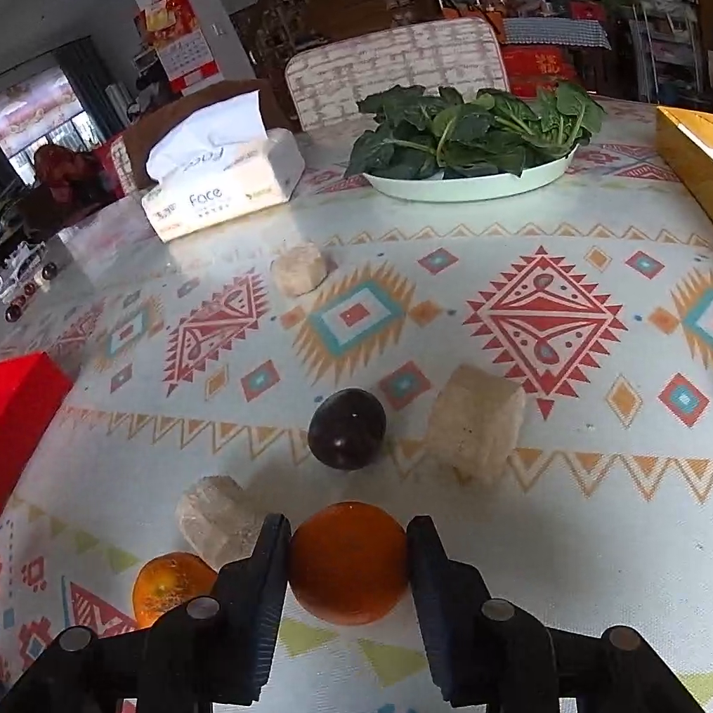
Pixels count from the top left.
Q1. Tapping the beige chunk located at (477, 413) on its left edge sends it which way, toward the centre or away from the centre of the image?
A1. Away from the centre

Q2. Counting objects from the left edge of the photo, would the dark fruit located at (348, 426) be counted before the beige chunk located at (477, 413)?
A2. Yes

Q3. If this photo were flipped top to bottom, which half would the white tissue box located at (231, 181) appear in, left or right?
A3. Left

